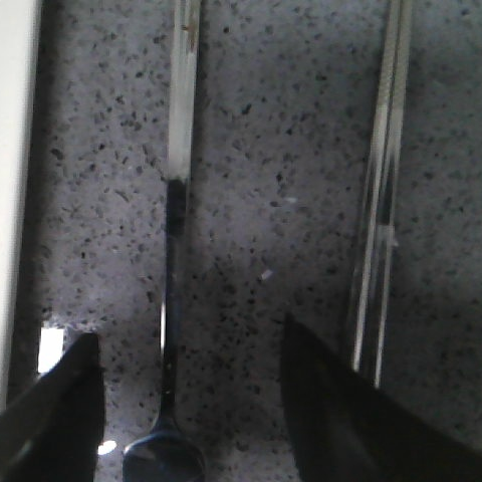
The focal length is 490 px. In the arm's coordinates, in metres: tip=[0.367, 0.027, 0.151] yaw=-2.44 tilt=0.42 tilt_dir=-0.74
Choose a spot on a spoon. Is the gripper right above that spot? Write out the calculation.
Spoon: pixel (164, 456)
Spot straight below the gripper: (201, 339)
Error right in the image ≈ -0.011 m
Error up in the image ≈ -0.032 m
Image right, in the arm's axes = (cos(yaw), sin(yaw)) = (cos(-2.44), sin(-2.44)) = (-0.764, -0.645)
Image up, in the arm's axes = (-sin(yaw), cos(yaw)) = (0.645, -0.764)
Move = error right × image right + error up × image up = -0.011 × (-0.764, -0.645) + (-0.032) × (0.645, -0.764) = (-0.012, 0.032) m
Goal = tip + move = (0.367, 0.027) + (-0.012, 0.032) = (0.355, 0.059) m
Distance to move = √((-0.012)² + 0.032²) = 0.034 m
Lined up (within 0.02 m)? 0.034 ≥ 0.02, so no
